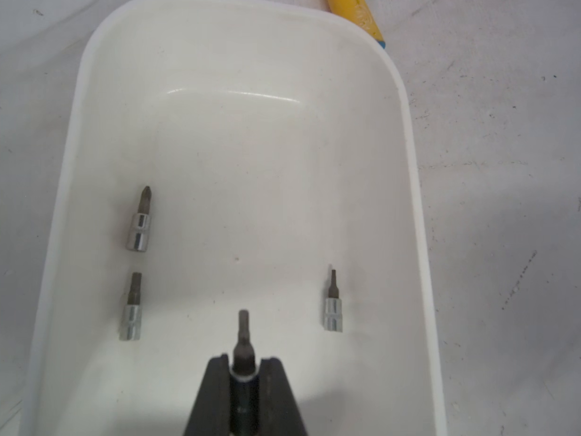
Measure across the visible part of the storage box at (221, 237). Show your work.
Physical size ≈ 16.5 cm
Edge pixels: (49, 237), (425, 237)
Size in pixels = 425 − 49 = 376 px
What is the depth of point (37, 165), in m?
0.196
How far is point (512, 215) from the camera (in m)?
0.242
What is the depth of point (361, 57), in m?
0.179
